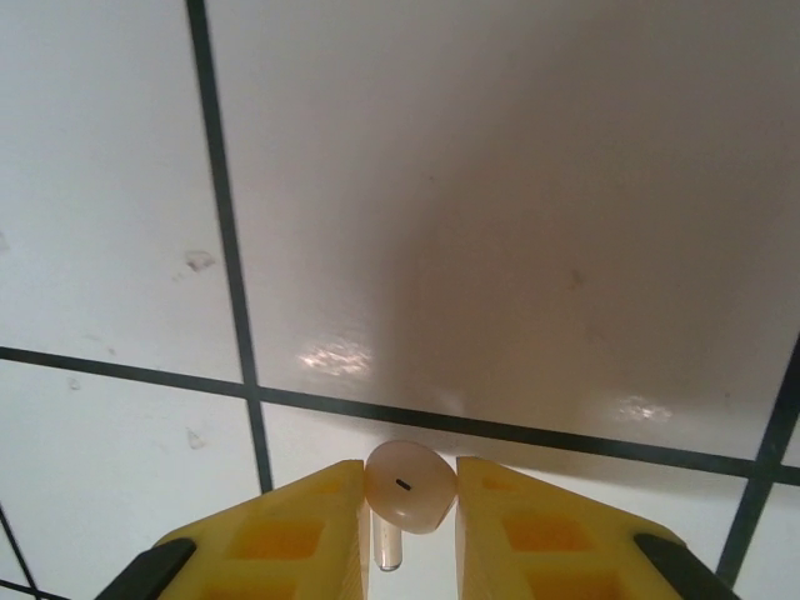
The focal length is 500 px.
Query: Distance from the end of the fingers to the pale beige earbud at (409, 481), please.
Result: The fingertips are 1 mm from the pale beige earbud at (409, 481).
